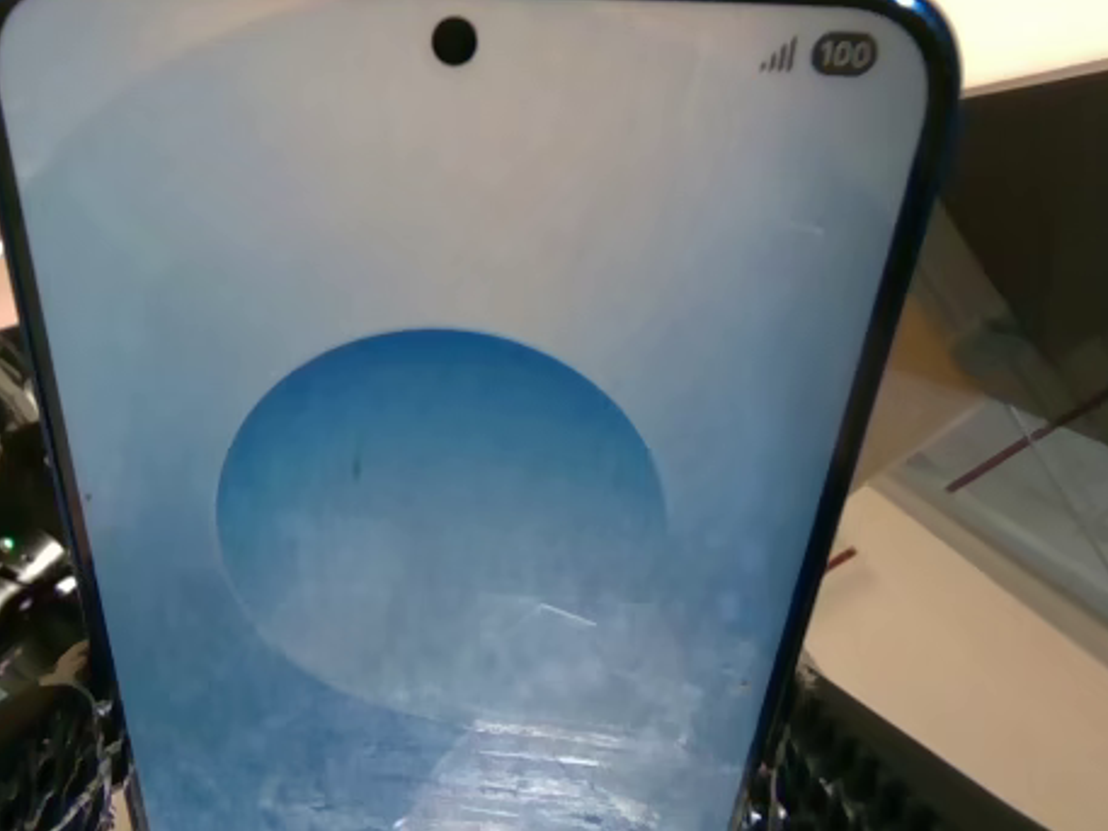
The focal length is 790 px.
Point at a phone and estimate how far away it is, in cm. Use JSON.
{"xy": [459, 241], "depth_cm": 6.8}
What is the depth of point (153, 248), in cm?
6.9
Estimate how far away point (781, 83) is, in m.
0.06
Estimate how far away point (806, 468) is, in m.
0.07
